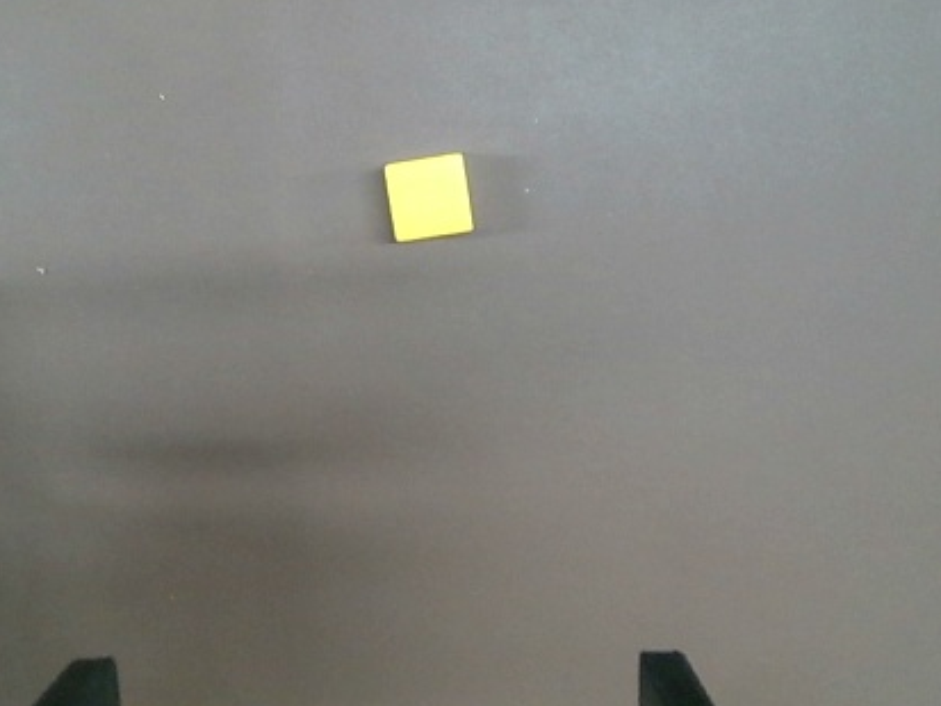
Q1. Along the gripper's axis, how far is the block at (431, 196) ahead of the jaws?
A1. 16.3 inches

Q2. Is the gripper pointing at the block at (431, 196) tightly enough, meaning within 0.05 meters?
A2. no

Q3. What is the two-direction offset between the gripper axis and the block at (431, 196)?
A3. right 0.4 inches, up 4.3 inches

